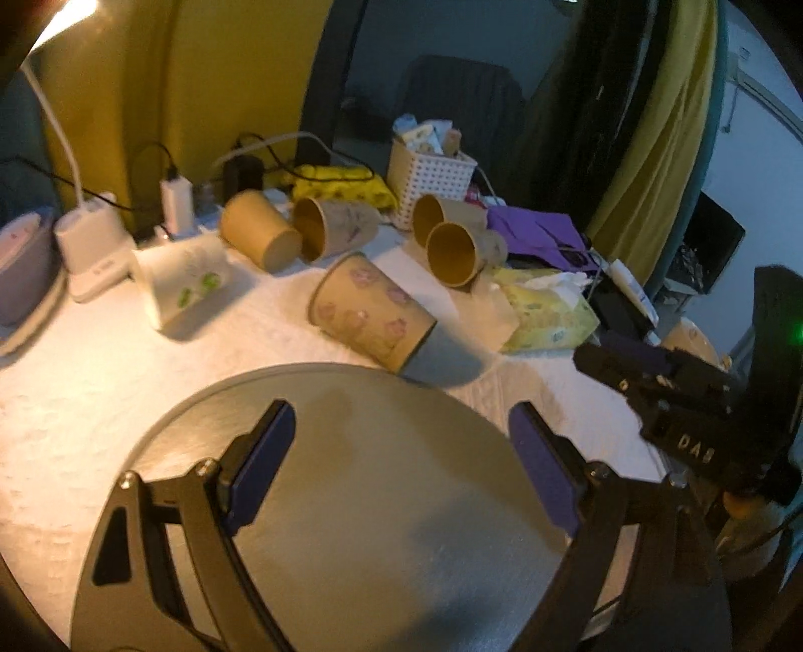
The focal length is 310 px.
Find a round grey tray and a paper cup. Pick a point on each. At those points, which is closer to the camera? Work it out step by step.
Round grey tray: at (402, 528), depth ≈ 15.8 cm
Paper cup: at (355, 304), depth ≈ 21.7 cm
Comparison: 15.8 < 21.7
Closer to the camera: round grey tray
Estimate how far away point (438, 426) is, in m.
0.217
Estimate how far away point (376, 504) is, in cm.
16.7
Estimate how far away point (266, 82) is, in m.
0.246
